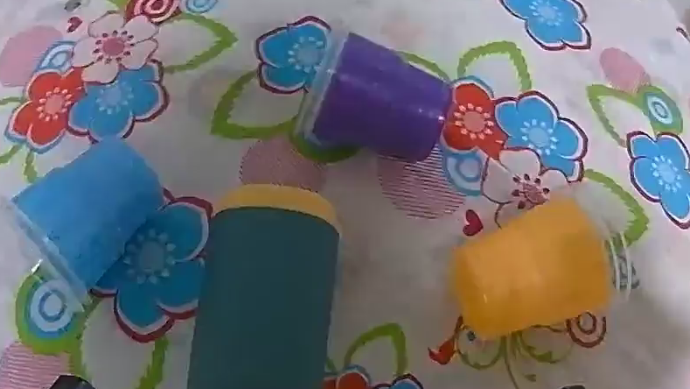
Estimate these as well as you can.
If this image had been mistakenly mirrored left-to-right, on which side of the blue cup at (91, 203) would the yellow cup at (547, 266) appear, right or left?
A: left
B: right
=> A
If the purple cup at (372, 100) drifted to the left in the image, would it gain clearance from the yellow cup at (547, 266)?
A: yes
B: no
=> A
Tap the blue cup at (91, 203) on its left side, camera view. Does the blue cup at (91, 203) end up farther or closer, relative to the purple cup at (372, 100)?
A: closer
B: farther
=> A
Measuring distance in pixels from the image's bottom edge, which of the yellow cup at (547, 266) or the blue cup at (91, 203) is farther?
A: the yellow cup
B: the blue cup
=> B
